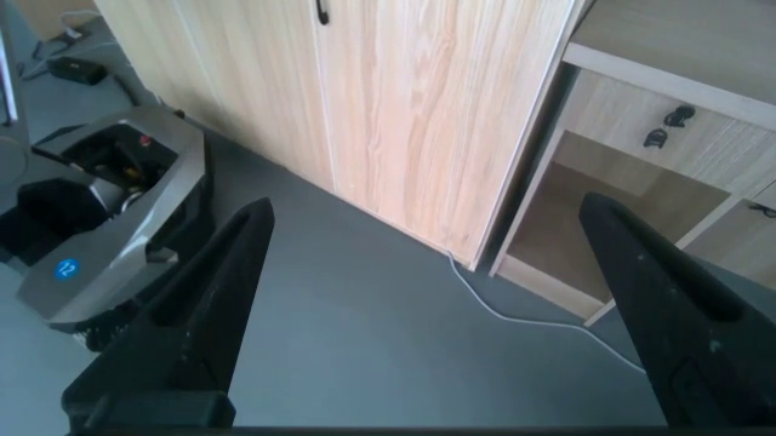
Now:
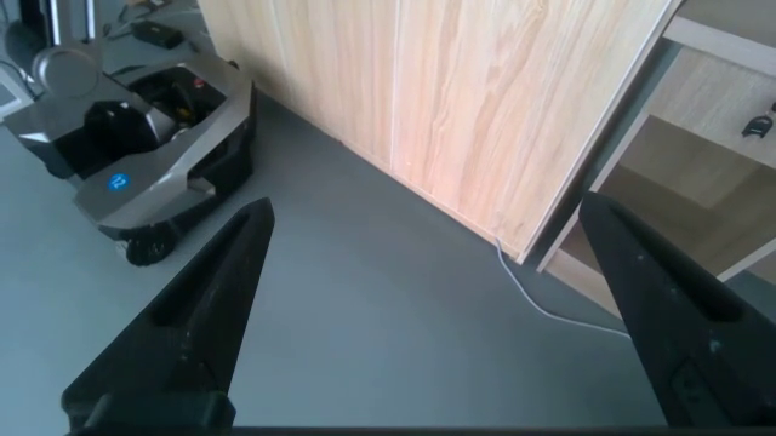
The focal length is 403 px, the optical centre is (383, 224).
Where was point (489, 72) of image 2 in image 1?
[412, 97]
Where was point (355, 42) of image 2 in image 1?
[281, 74]
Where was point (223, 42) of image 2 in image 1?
[150, 77]
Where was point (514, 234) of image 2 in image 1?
[462, 245]
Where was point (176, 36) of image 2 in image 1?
[99, 71]
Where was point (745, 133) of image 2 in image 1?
[646, 145]
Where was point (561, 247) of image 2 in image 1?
[508, 253]
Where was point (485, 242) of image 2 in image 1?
[438, 254]
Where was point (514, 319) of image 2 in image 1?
[471, 326]
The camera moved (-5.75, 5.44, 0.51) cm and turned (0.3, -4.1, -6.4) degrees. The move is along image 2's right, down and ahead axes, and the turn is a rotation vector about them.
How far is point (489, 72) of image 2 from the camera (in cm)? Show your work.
In image 1: (412, 97)
Lens distortion: small
Without the rotation = (412, 97) rotated by (-0.3, 4.1, 6.4) degrees = (455, 104)
Parallax in x = 455 - 489 = -34 px
Pixels from centre = 455 - 383 = 72 px
Depth = (focal length * move right - pixels from centre * move ahead) / parallax = (403 * (-5.75) - 72 * 0.51) / (-34) = (-2317.25 - 36.72) / (-34) = -2353.97 / (-34) = 69.2 cm
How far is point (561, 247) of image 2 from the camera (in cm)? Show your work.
In image 1: (508, 253)
Lens distortion: small
Without the rotation = (508, 253) rotated by (-0.3, 4.1, 6.4) degrees = (536, 272)
Parallax in x = 536 - 561 = -25 px
Pixels from centre = 536 - 383 = 153 px
Depth = (focal length * move right - pixels from centre * move ahead) / parallax = (403 * (-5.75) - 153 * 0.51) / (-25) = (-2317.25 - 78.03) / (-25) = -2395.28 / (-25) = 95.8 cm
